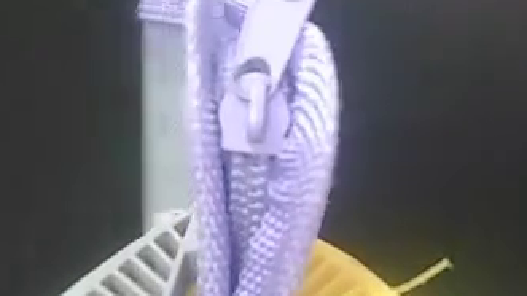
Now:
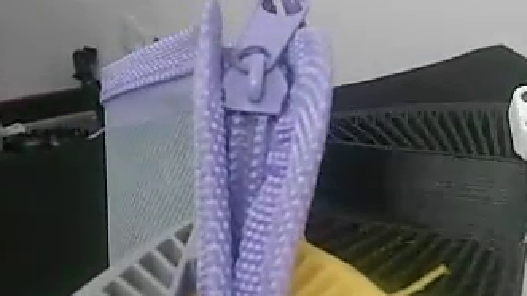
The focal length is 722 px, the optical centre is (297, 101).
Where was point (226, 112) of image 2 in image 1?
moved
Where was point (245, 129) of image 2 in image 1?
moved
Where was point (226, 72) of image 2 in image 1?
moved
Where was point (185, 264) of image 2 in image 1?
on the gripper
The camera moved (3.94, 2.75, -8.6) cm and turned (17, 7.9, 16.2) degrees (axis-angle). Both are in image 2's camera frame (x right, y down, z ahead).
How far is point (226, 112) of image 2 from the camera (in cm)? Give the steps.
In image 1: it moved, so can't triangulate
Depth by eye ≈ 11.8 cm
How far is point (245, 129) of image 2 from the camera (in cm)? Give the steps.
In image 1: it moved, so can't triangulate
Depth by eye ≈ 11.5 cm
